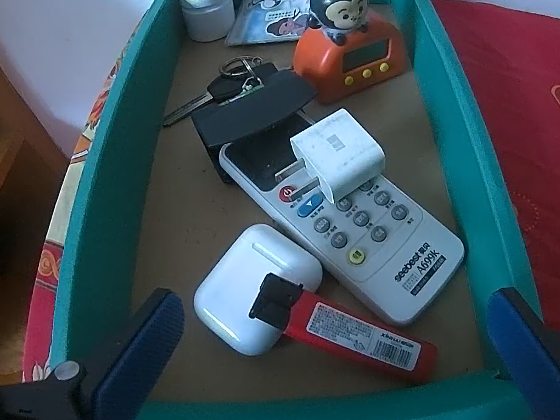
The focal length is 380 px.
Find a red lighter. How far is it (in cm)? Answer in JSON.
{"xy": [357, 335], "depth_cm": 13.2}
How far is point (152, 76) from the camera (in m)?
0.204
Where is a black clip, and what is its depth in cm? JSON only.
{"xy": [254, 117], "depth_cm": 17.3}
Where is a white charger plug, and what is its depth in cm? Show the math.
Pixel: (339, 159)
Edge pixels: (306, 129), (347, 193)
Size in the image = √((347 - 306)² + (193 - 129)²) = 76 px
True size ≈ 3.4 cm
Depth = focal length · true size / size in the image = 380 · 3.4 / 76 = 17.0 cm
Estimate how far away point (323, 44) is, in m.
0.197
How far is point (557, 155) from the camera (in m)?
0.194
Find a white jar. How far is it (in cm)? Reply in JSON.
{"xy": [205, 7], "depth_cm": 23.7}
